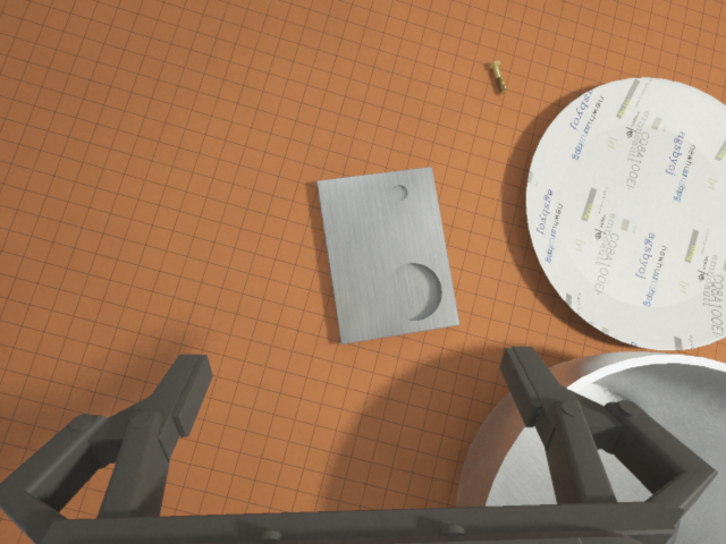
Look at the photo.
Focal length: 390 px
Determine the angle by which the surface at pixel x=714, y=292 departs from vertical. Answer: 68°
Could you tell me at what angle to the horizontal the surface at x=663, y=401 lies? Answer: 60°
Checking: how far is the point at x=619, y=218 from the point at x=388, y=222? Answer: 17 cm
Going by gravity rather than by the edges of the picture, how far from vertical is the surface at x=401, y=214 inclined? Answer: 90°
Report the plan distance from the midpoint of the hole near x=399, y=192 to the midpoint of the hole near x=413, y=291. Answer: 7 cm
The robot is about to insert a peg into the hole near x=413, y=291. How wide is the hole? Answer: 4 cm
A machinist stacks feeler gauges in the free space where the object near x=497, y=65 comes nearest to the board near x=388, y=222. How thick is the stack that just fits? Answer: 8 cm
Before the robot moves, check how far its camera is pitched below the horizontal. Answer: 83°
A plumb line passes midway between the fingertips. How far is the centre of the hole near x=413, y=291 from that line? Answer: 6 cm
